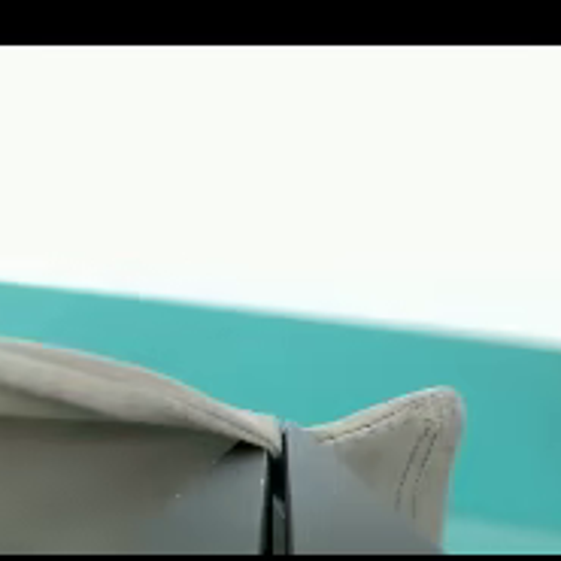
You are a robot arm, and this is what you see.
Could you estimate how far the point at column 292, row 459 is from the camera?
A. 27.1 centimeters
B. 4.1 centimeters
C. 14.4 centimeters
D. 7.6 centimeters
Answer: C. 14.4 centimeters
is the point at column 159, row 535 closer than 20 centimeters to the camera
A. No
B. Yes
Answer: B. Yes
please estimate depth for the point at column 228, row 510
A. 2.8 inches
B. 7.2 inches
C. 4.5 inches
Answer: C. 4.5 inches
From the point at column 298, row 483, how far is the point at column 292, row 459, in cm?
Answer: 1.3 centimeters
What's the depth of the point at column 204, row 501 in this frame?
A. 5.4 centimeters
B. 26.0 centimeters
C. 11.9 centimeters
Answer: C. 11.9 centimeters
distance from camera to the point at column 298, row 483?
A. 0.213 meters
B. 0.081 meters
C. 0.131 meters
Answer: C. 0.131 meters
